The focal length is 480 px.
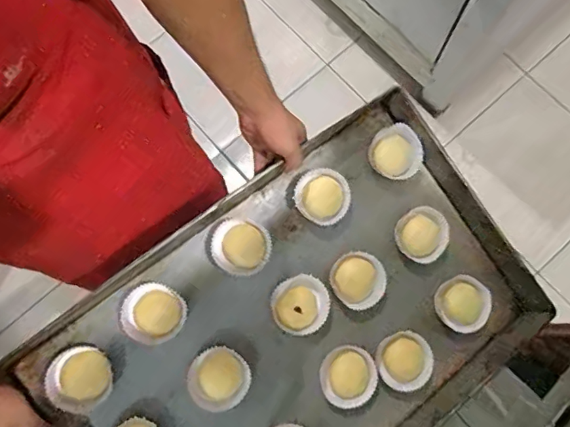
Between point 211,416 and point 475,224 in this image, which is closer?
point 211,416

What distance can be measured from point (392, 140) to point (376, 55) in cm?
72.9

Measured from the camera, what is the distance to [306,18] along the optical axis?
134.9cm

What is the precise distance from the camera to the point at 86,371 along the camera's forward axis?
0.624m

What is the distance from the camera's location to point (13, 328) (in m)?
1.213

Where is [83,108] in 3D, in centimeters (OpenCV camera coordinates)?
(-28.8, -15.0, 68.3)

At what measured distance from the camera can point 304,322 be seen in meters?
0.665

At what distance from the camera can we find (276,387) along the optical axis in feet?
2.159

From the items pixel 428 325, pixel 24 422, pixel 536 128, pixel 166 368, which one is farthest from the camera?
pixel 536 128

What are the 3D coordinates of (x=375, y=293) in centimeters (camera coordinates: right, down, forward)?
(13.0, 11.5, 68.8)

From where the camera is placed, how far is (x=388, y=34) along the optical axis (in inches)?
47.08

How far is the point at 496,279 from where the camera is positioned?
2.327ft

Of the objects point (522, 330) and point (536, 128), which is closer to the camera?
point (522, 330)

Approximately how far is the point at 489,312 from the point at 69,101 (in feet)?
2.212

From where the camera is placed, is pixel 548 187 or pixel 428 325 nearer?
pixel 428 325

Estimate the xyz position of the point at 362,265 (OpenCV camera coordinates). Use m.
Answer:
(0.112, 0.075, 0.692)

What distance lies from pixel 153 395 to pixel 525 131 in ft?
4.161

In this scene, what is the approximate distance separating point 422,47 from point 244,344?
82.2cm

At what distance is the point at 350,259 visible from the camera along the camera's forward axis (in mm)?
690

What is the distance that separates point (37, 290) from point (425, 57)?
1.144 metres

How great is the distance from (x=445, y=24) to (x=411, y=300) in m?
0.626

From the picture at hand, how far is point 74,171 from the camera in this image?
0.714 m

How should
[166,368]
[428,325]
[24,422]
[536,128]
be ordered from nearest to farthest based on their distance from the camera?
[24,422] < [166,368] < [428,325] < [536,128]
